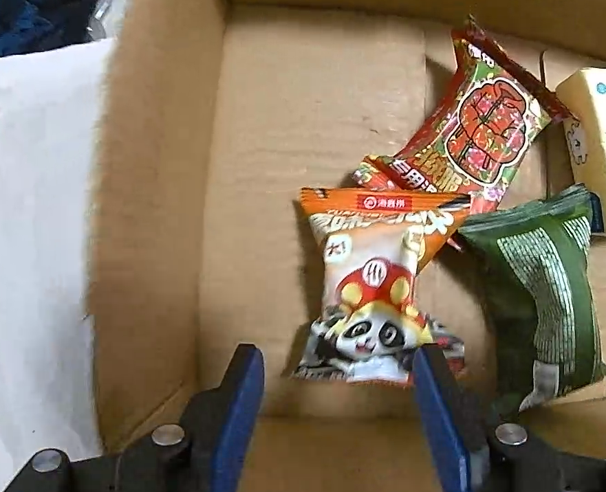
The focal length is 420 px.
Do you have the open cardboard box in sight? True or false?
true

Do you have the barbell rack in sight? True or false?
false

Find the depth of point column 293, row 125. Reply in plain English.
That's 0.218 metres.

